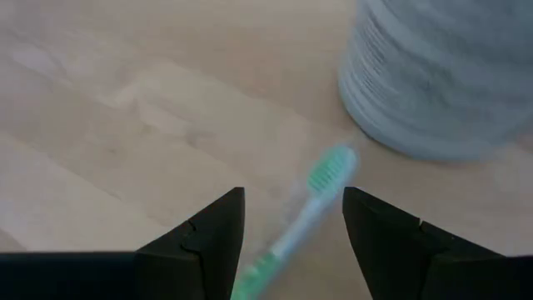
- the green toothbrush at pixel (321, 187) offset left or right of the jaws: right: 1.9 cm
- forward fingertip travel left to the green toothbrush at pixel (321, 187): 3.7 cm
